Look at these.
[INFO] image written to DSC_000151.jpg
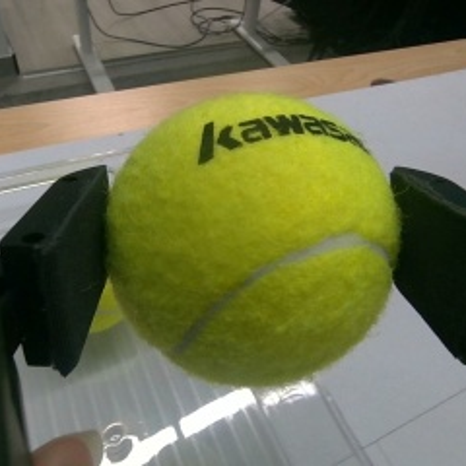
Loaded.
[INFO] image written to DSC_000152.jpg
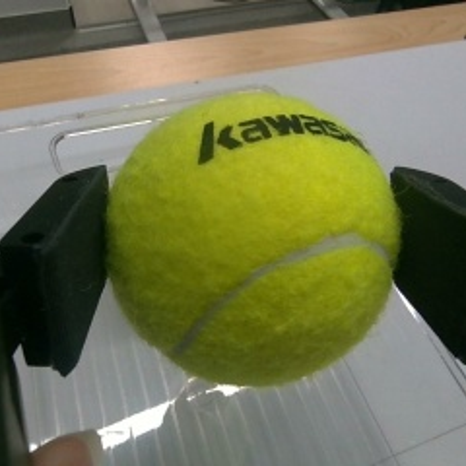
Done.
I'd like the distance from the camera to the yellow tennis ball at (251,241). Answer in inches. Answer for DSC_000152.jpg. It's 2.6 inches away.
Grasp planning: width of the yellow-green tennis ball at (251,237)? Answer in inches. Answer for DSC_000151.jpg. Somewhere near 2.2 inches.
